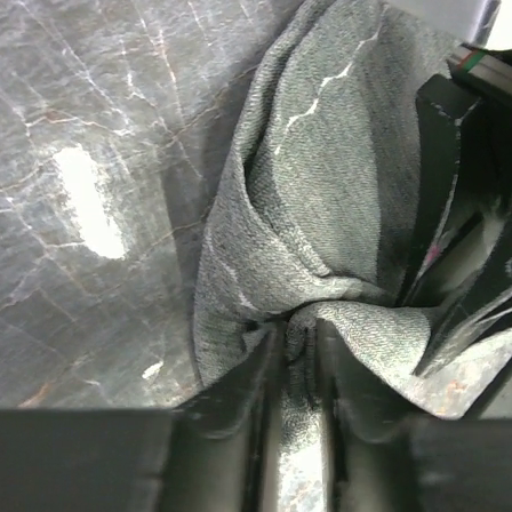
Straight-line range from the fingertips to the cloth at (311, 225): four centimetres.
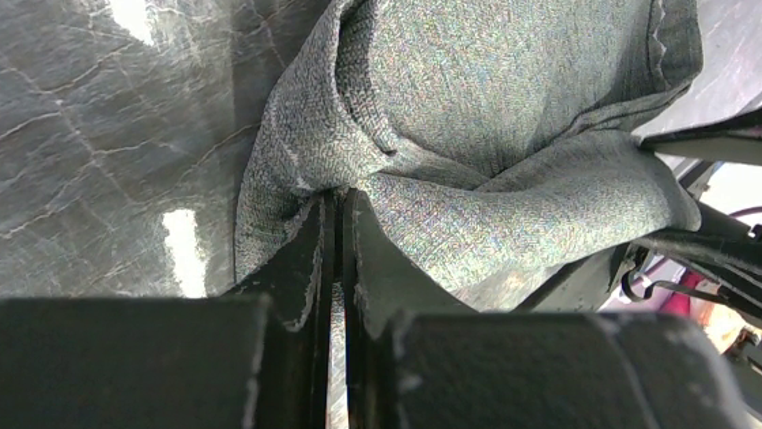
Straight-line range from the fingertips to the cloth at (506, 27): nine centimetres.
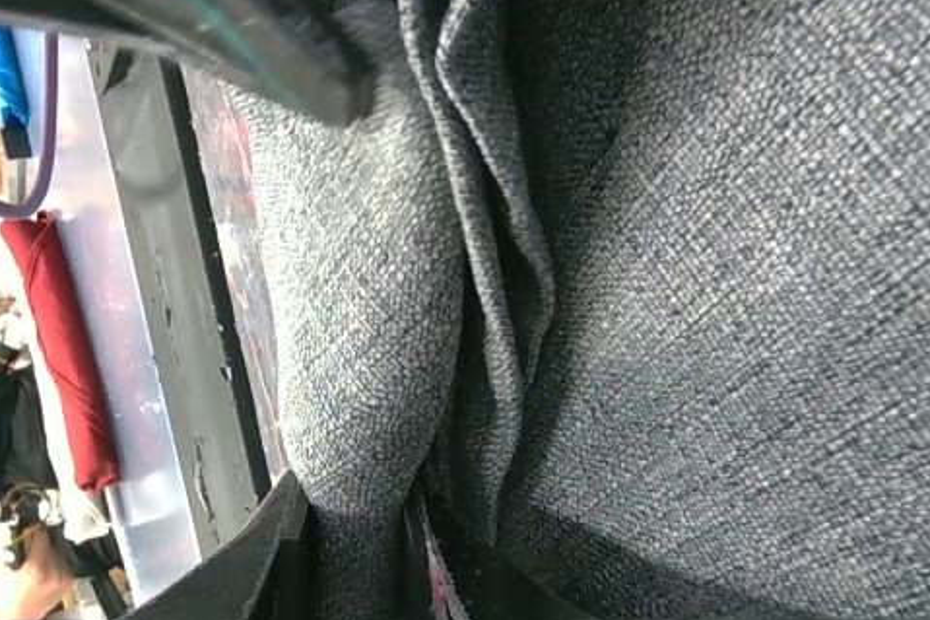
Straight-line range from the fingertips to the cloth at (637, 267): seven centimetres.
